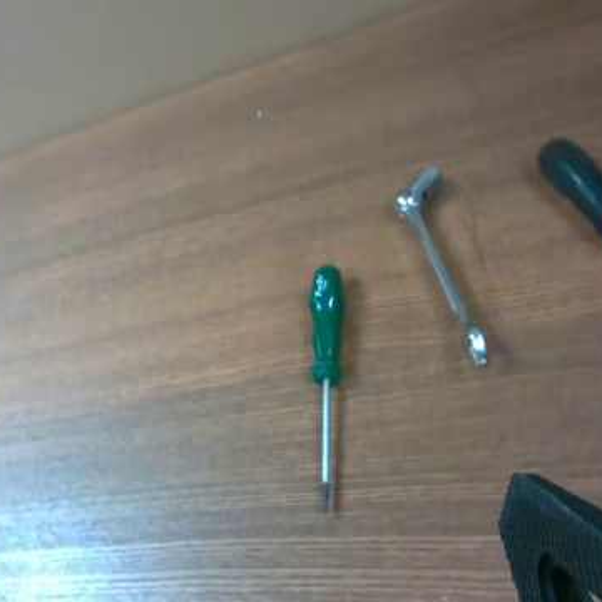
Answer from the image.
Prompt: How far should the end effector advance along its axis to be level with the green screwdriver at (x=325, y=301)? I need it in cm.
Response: 19.1 centimeters

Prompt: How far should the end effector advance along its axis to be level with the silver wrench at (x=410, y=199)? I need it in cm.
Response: 24.7 centimeters

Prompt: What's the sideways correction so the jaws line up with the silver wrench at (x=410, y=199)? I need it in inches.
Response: 3.9 inches to the right

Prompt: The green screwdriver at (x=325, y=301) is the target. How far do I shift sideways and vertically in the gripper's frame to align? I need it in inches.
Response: 1.7 inches to the right; 2.0 inches down

